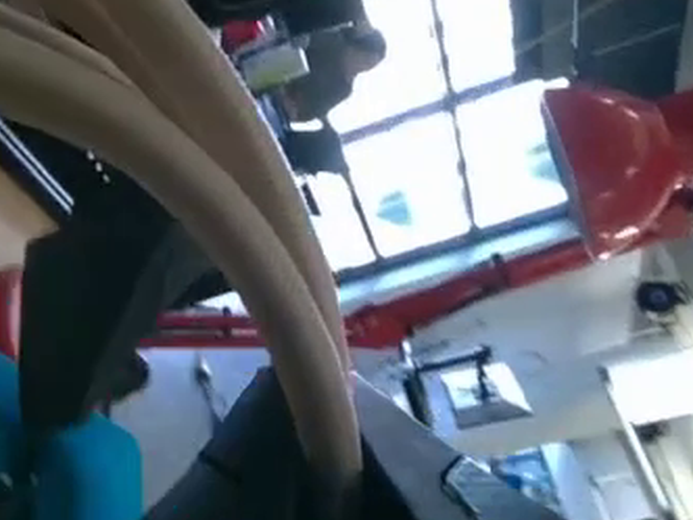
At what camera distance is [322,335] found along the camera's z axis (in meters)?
0.075

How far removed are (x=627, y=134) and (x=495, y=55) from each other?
407.3 cm

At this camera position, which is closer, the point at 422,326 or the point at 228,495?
the point at 228,495

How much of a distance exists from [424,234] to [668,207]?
14.644ft

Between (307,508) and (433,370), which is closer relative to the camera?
(307,508)

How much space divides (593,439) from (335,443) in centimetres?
533.4

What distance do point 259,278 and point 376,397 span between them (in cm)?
3.0

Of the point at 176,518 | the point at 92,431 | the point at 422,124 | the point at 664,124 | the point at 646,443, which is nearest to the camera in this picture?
the point at 176,518

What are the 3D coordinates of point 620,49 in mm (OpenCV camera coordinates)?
(1683, -1310, 4496)

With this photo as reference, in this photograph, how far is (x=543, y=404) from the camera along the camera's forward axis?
5046 mm

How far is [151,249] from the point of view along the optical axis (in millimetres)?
148

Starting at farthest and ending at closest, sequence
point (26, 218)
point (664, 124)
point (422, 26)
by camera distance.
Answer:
point (422, 26), point (26, 218), point (664, 124)

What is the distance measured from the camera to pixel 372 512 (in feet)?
0.240

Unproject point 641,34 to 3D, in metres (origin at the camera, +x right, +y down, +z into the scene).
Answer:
(1.780, -1.377, 4.434)

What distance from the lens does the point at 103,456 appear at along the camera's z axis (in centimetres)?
49.3

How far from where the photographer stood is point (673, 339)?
5157 mm

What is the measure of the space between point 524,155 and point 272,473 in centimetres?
480.6

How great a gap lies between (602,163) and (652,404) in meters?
5.119

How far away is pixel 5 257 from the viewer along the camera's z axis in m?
0.520

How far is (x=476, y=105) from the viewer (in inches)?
174.24

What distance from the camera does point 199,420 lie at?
3099 mm

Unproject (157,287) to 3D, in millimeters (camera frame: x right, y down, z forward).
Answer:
(-44, 6, 154)

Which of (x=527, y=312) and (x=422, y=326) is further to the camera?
(x=527, y=312)
